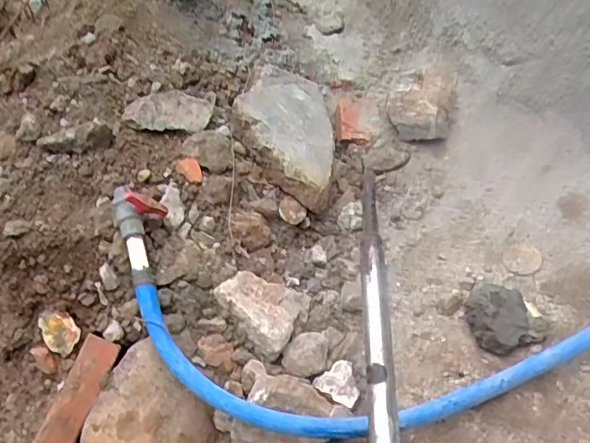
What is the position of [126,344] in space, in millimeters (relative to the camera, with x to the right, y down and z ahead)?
(-227, 165, 722)

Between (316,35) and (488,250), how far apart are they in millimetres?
648

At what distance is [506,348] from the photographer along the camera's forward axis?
0.687 meters

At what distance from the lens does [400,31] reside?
1.148 metres

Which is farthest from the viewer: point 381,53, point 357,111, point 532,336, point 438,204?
point 381,53

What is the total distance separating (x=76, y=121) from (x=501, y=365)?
2.290 ft

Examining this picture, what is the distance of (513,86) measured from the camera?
94.8 centimetres

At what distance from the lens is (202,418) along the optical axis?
26.24 inches

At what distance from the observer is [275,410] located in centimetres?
62.5

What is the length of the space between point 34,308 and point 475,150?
0.732 m

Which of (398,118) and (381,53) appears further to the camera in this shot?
(381,53)

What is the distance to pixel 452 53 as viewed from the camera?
41.76 inches

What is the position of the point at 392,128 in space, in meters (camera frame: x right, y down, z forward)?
(0.173, -0.164, 0.951)

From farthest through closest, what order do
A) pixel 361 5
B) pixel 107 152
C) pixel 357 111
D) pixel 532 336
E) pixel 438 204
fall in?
pixel 361 5, pixel 357 111, pixel 438 204, pixel 107 152, pixel 532 336

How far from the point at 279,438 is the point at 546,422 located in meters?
0.318

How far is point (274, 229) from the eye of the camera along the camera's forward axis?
0.855m

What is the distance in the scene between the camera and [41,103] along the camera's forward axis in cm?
82.0

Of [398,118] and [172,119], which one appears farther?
[398,118]

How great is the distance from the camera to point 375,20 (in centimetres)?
119.9

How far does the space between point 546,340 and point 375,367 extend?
0.348 metres

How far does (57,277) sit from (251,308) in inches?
10.57

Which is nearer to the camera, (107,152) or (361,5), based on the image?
(107,152)

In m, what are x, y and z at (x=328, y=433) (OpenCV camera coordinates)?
(0.039, 0.241, 0.611)
